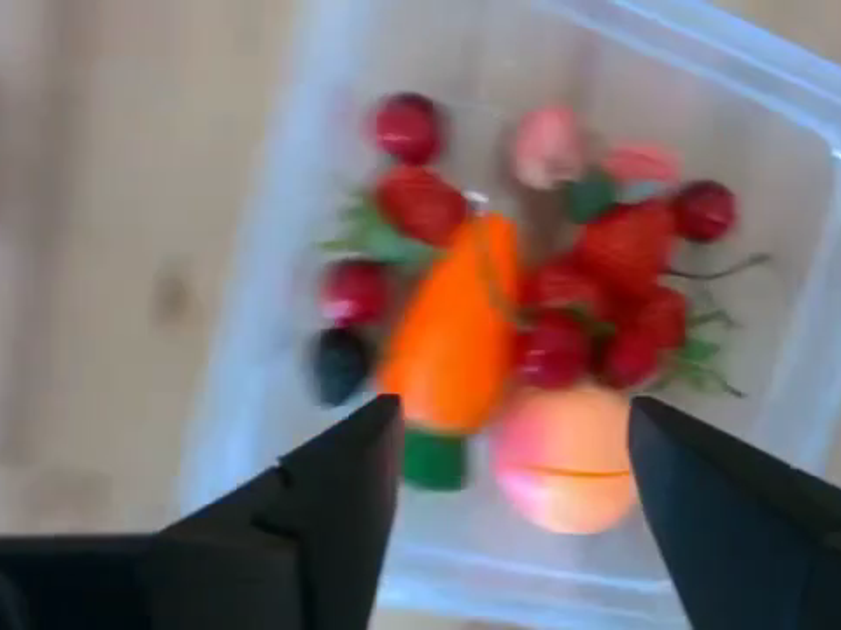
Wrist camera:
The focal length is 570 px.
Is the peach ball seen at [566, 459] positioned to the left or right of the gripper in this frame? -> Right.
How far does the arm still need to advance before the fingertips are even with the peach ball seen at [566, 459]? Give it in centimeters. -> 5.1 centimetres.
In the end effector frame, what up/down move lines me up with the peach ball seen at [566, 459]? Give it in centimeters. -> 4.3 centimetres down.
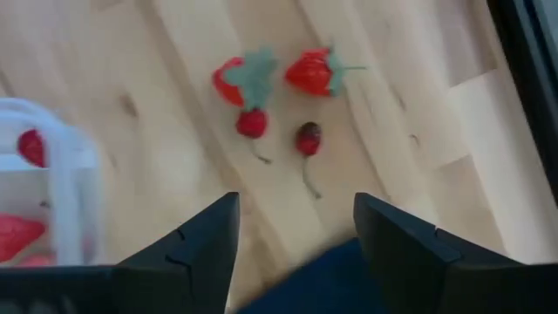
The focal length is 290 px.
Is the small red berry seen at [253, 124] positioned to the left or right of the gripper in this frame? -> Left.
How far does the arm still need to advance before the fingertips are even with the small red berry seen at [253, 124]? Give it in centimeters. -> 9.5 centimetres.
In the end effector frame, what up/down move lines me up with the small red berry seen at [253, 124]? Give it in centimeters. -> 0.7 centimetres up.
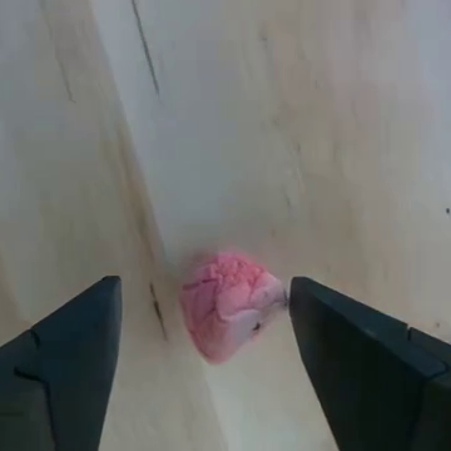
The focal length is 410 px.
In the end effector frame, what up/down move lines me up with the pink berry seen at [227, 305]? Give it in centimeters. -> 0.3 centimetres down.
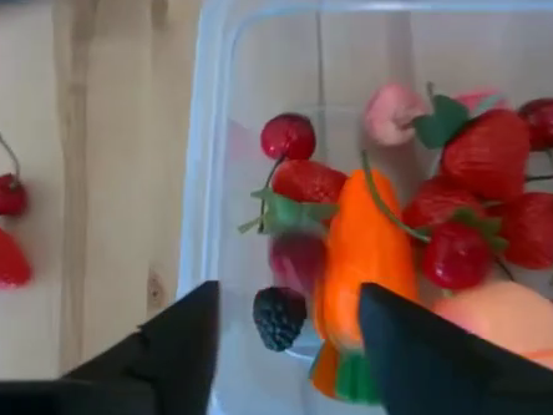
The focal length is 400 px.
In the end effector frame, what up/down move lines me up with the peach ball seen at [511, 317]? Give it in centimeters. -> 1.7 centimetres down.
